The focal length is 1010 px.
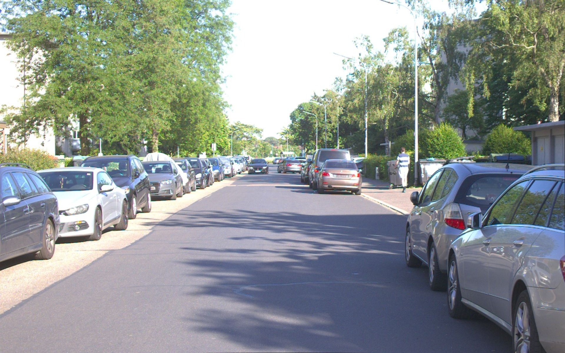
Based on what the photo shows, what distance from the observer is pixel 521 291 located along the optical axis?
278 inches

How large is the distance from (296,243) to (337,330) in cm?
898

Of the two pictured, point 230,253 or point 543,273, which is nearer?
point 543,273

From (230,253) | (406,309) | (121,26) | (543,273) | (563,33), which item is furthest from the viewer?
(121,26)

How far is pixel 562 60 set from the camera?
1873 inches

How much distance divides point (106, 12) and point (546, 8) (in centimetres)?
2624

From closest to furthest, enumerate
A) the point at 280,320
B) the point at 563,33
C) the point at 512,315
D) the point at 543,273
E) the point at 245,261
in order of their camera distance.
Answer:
the point at 543,273, the point at 512,315, the point at 280,320, the point at 245,261, the point at 563,33

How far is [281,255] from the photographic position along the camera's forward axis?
1590 centimetres

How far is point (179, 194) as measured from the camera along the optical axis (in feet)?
116

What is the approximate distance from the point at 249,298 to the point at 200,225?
11822 mm

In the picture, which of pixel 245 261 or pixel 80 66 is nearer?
pixel 245 261

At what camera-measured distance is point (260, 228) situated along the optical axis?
21669mm

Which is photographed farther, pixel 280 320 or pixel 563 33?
pixel 563 33

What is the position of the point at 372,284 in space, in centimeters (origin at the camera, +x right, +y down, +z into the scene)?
(113, 136, 1240)

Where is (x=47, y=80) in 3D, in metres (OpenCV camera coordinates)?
(-15.57, -6.16, 67.26)

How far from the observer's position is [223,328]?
908cm

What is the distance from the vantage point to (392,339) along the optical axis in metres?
8.65

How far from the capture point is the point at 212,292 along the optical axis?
11.5m

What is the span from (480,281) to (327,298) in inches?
104

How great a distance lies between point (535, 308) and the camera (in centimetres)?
666

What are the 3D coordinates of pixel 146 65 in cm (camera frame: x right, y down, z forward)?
(-836, -668, 6306)

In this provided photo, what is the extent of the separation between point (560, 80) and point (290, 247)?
3599cm

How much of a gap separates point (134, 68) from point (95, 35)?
513 cm
